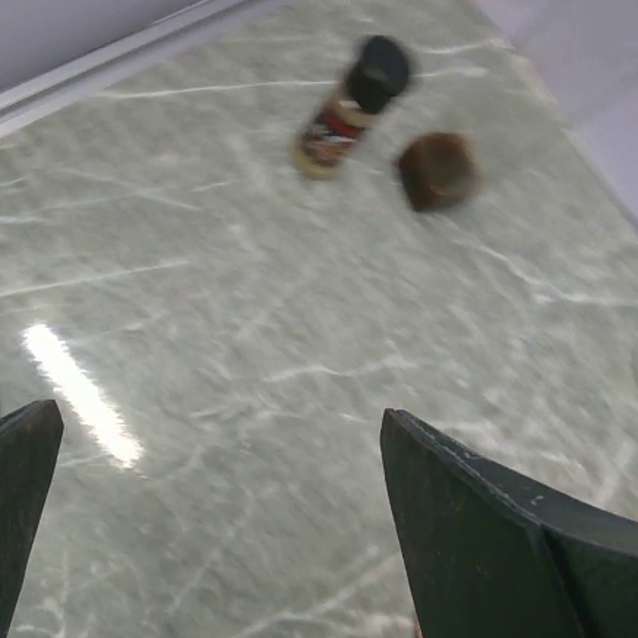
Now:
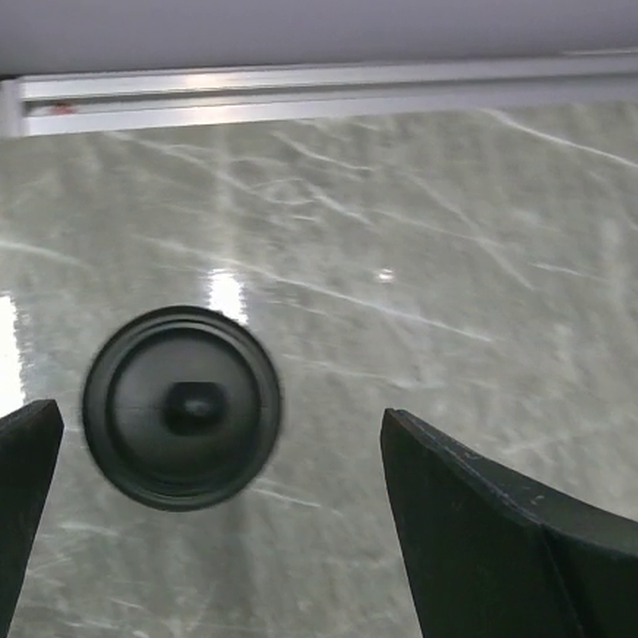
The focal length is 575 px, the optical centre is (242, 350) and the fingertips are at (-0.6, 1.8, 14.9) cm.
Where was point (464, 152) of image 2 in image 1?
[93, 133]
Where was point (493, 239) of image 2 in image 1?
[150, 186]
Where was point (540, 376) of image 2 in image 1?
[237, 269]
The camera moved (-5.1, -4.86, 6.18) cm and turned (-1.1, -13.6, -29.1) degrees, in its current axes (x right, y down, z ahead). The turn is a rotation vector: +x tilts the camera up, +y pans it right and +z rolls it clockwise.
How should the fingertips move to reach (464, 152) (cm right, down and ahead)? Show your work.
In image 1: (93, 133)
Lens distortion: small
With the camera's turn undone = (93, 133) rotated by (1.1, 13.6, 29.1) degrees = (352, 112)
Disparity in x = 352 − 464 = -112 px
Pixels from centre = 352 − 242 = 110 px
Depth = (focal length × move right − pixels from centre × move ahead) ÷ disparity = (575 × (-5.1) − 110 × 6.18) ÷ (-112) = (-2932.5 − 679.8) ÷ (-112) = -3612.3 ÷ (-112) = 32.3 cm
Right of the camera ≈ 12.6 cm
Down from the camera ≈ -11.2 cm
Offset = (right, down, depth) − fingertips = (12.6, -11.2, 32.3) − (-0.6, 1.8, 14.9) = (13.2, -13.0, 17.4) cm
Would the fingertips close on that exact spot? no
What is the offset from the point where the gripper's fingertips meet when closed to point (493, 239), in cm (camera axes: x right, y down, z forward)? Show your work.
In image 1: (150, 186)
Lens distortion: small
With the camera's turn undone = (150, 186) rotated by (1.1, 13.6, 29.1) degrees = (377, 183)
Disparity in x = 377 − 493 = -116 px
Pixels from centre = 377 − 242 = 135 px
Depth = (focal length × move right − pixels from centre × move ahead) ÷ disparity = (575 × (-5.1) − 135 × 6.18) ÷ (-116) = (-2932.5 − 834.3) ÷ (-116) = -3766.8 ÷ (-116) = 32.5 cm
Right of the camera ≈ 14.3 cm
Down from the camera ≈ -6.3 cm
Offset = (right, down, depth) − fingertips = (14.3, -6.3, 32.5) − (-0.6, 1.8, 14.9) = (14.9, -8.1, 17.6) cm
Would the fingertips close on that exact spot? no
